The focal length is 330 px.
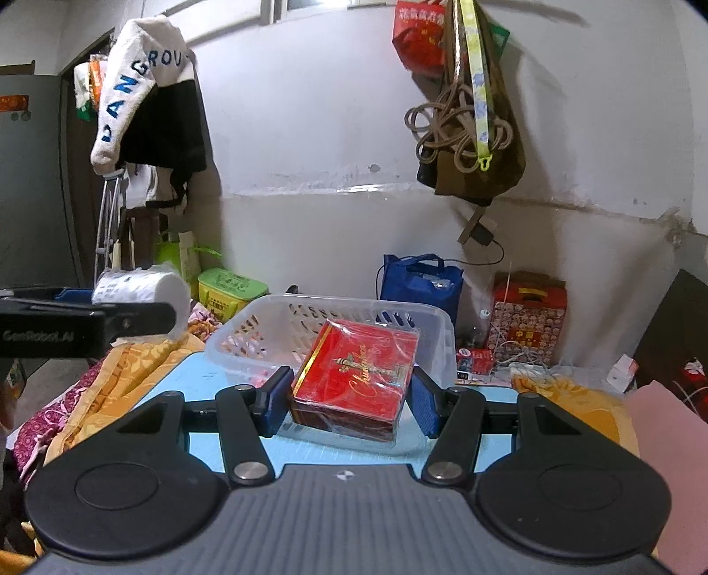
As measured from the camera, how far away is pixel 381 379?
12.7 cm

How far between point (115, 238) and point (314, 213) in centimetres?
109.2

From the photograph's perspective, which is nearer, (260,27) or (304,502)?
(304,502)

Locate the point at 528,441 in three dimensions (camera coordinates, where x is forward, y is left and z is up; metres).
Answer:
(0.061, -0.040, -0.033)

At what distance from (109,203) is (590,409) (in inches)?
83.15

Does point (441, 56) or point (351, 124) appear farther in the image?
point (351, 124)

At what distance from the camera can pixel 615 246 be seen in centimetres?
82.3

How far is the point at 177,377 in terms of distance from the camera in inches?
19.52

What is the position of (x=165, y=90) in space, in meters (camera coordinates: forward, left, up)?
(0.906, 0.686, 0.761)

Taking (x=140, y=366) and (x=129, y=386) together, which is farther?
(x=140, y=366)

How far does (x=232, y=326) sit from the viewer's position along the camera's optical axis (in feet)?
1.353

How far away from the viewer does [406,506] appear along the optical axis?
0.047 meters

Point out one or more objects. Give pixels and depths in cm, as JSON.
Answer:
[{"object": "red patterned carton", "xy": [529, 310], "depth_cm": 95.7}, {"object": "basket", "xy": [248, 332], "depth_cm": 44.5}, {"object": "blue bag", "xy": [421, 283], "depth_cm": 95.7}, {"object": "roll", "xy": [146, 288], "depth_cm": 16.3}, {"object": "green box", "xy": [230, 288], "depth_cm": 118.7}, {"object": "light blue table", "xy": [177, 381], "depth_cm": 48.7}]

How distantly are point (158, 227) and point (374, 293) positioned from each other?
1.001 meters

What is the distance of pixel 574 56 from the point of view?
0.646 m

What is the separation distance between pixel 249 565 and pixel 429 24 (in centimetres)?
97.6

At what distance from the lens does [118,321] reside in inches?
5.00

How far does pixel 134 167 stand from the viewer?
128.5 centimetres
